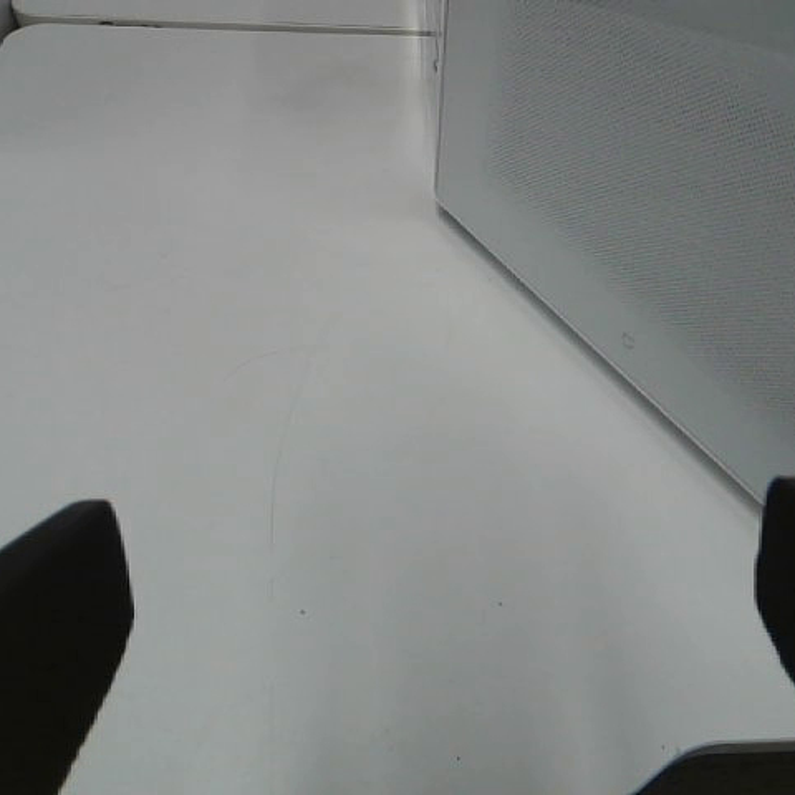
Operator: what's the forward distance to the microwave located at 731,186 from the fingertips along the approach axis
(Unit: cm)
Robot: 23.2 centimetres.
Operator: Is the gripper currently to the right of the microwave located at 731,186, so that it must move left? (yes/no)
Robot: No.
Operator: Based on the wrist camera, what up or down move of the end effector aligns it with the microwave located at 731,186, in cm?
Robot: 2.1 centimetres up.
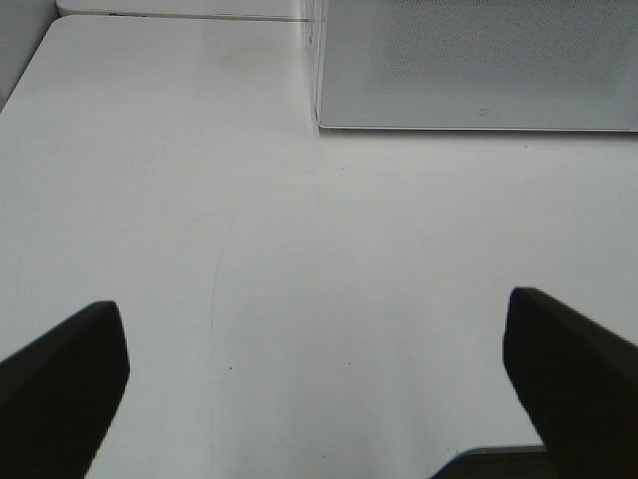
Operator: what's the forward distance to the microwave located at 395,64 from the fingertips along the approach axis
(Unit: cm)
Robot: 40.1 centimetres.
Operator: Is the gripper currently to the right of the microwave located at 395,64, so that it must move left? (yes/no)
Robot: No.
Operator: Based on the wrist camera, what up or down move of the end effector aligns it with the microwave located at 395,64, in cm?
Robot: 4.1 centimetres up.
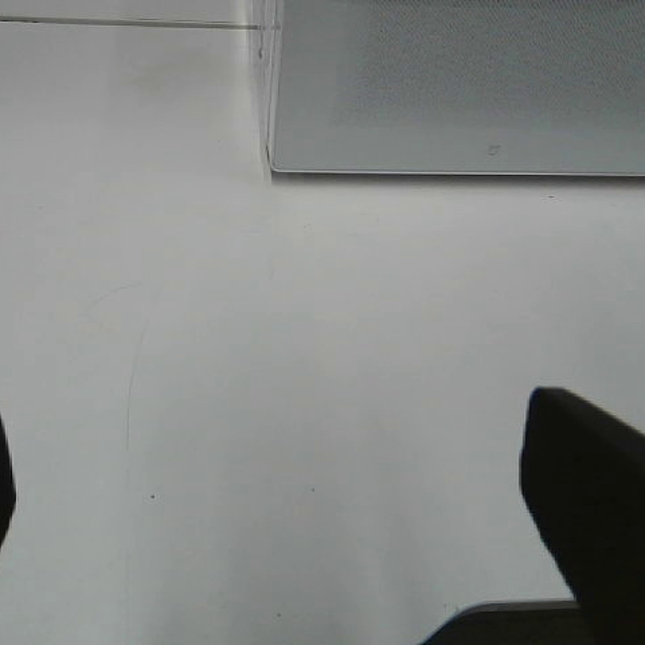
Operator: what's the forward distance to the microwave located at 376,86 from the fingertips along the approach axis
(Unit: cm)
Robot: 39.6 centimetres.
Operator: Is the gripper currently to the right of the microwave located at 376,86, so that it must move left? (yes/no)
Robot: No.
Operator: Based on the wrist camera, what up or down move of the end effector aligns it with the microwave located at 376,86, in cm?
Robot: 4.2 centimetres up.
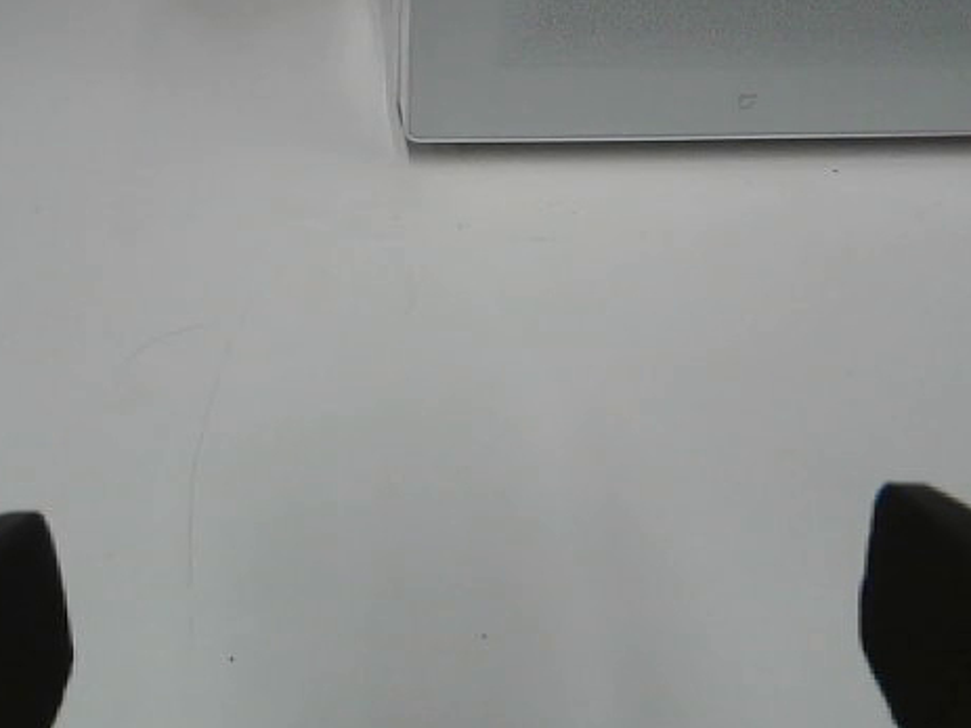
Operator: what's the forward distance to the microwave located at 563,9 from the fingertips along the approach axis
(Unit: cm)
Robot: 40.0 centimetres.
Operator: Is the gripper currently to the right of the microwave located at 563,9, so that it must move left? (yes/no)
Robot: No.
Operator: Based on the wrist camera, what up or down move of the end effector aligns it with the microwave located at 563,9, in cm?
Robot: 4.3 centimetres up.
